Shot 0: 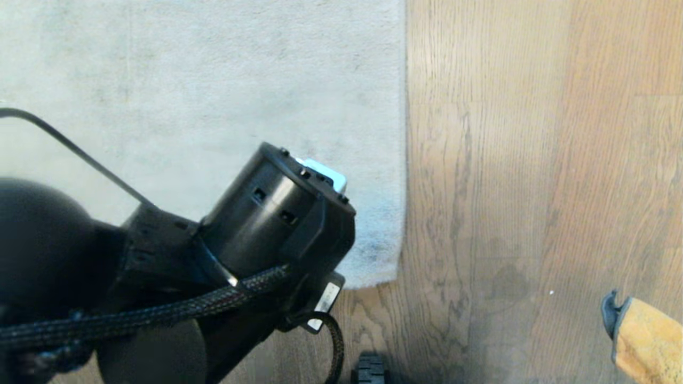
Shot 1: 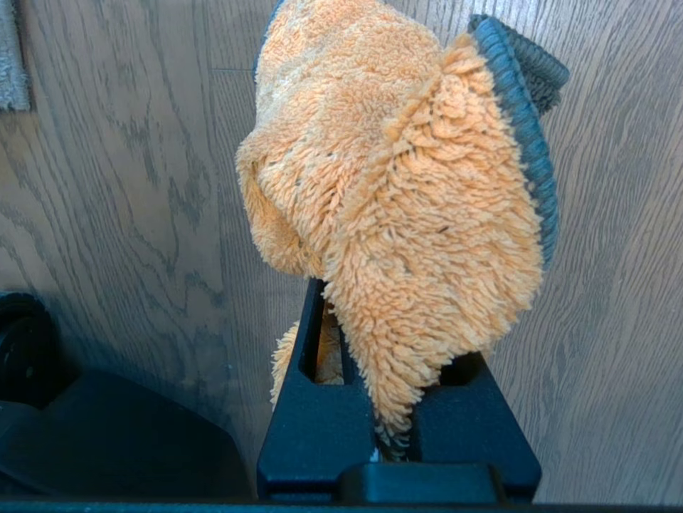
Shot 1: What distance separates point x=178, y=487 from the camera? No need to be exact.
42 cm
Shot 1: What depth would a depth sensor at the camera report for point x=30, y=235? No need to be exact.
44 cm
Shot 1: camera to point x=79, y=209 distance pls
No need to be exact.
43 cm
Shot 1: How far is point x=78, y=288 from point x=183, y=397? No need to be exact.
17 cm
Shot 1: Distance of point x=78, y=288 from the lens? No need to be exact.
47 cm
